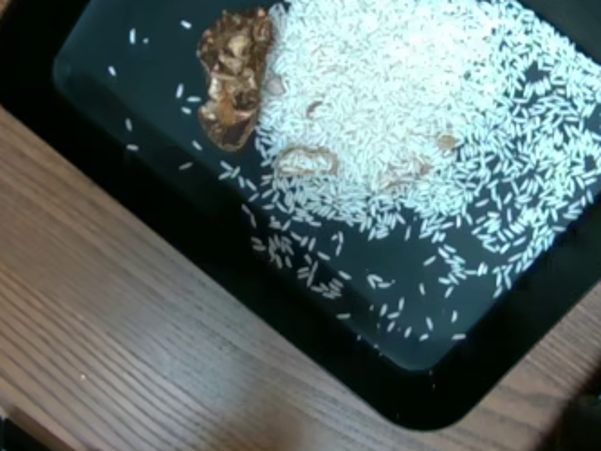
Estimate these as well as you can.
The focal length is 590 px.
**Question:** So the gripper opens to 1.3 cm. Is the brown food scrap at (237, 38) too wide for it? (yes/no)
**Answer:** yes

**Question:** Moving the black tray at (421, 381) toward the brown food scrap: up or down, as seen in the picture?
**Answer:** up

**Question:** Where is the black tray at (421, 381) relative to the brown food scrap in the image, left or right?
**Answer:** right

